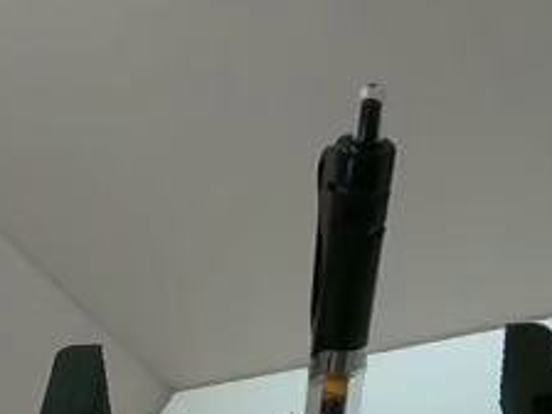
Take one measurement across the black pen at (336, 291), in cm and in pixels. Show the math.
Real size ~ 1.2 cm
Endpoints: (314, 288), (373, 296)
Apparent size = sqrt((373 - 314)**2 + (296 - 288)**2) = 60 px
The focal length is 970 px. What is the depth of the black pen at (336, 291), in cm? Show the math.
Distance from the camera = focal length * real size / apparent size = 970 * 1.2 / 60 = 19.4 cm
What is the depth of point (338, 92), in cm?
55.5
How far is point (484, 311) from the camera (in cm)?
63.3
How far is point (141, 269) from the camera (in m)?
0.82
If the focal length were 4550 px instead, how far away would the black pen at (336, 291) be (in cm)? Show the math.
Distance from the camera = focal length * real size / apparent size = 4550 * 1.2 / 60 = 91.0 cm
